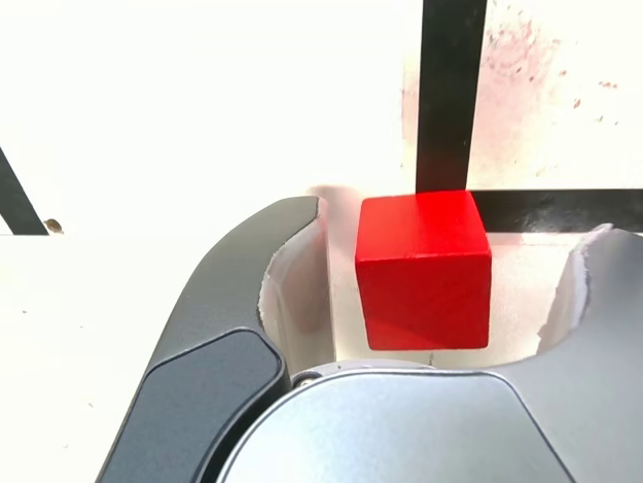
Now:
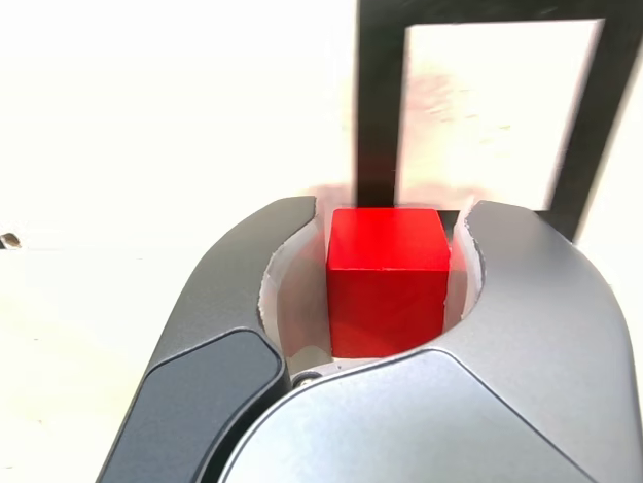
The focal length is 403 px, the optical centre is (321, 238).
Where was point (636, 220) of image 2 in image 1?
out of view
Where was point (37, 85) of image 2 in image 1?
[66, 58]
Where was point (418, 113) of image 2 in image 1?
[495, 73]
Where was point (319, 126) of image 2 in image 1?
[374, 92]
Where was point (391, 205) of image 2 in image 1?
[457, 185]
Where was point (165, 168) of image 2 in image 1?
[201, 146]
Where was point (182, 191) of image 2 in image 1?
[220, 171]
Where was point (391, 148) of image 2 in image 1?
[460, 117]
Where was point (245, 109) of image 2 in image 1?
[288, 75]
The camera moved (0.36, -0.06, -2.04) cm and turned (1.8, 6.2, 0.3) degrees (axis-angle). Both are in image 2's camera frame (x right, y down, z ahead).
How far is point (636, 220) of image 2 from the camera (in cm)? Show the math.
In image 1: out of view, so can't triangulate
Depth ≈ 16.7 cm
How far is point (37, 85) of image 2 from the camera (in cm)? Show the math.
In image 1: (66, 58)
Lens distortion: small
Without the rotation = (66, 58) rotated by (-1.8, -6.2, -0.3) degrees = (3, 61)
Parallax in x = 3 − 37 = -34 px
Pixels from centre = 3 − 321 = -318 px
Depth = (focal length × move right − pixels from centre × move ahead) / parallax = (403 × 0.36 − (-318) × (-2.04)) / (-34) = (145.08 − 648.72) / (-34) = -503.64 / (-34) = 14.8 cm
